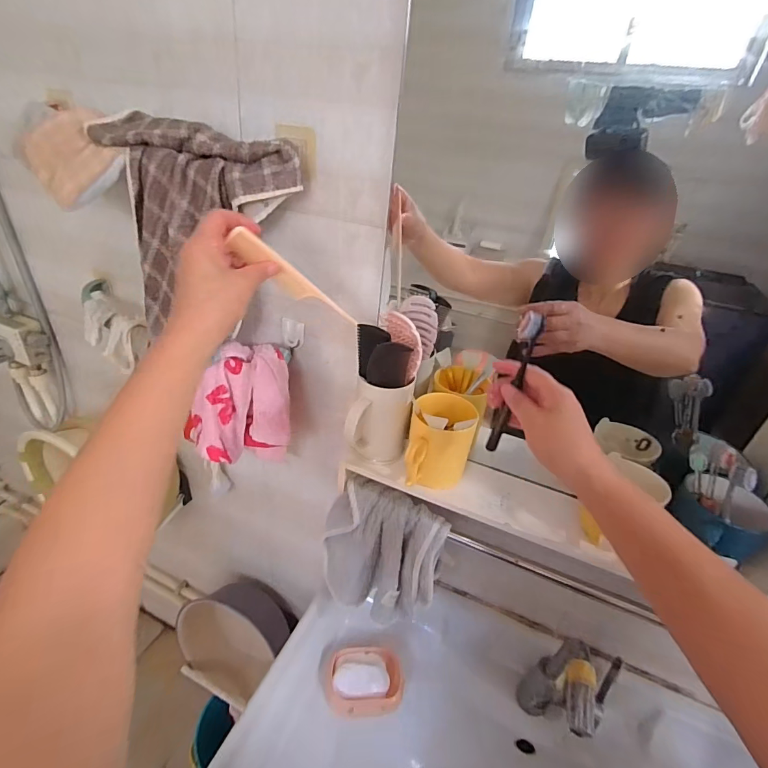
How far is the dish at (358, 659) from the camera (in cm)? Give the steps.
Endpoints: (323, 681), (404, 681)
True span ≈ 13.3 cm
Span in pixels = 404 - 323 = 81 px
Focal length ≈ 420 px
Depth = focal length × true span / span in pixels = 420 × 13.3 / 81 = 69.0 cm
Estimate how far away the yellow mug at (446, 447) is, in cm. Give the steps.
Endpoints: (441, 392), (441, 490)
True span ≈ 13.1 cm
Span in pixels = 490 - 392 = 98 px
Depth = focal length × true span / span in pixels = 420 × 13.1 / 98 = 56.1 cm
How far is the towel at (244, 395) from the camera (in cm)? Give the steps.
Endpoints: (232, 341), (232, 464)
True span ≈ 19.7 cm
Span in pixels = 464 - 341 = 123 px
Depth = focal length × true span / span in pixels = 420 × 19.7 / 123 = 67.3 cm
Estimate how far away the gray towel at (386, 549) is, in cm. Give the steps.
Endpoints: (325, 528), (437, 573)
True span ≈ 18.9 cm
Span in pixels = √((437 - 325)² + (573 - 528)²) = 121 px
Depth = focal length × true span / span in pixels = 420 × 18.9 / 121 = 65.6 cm
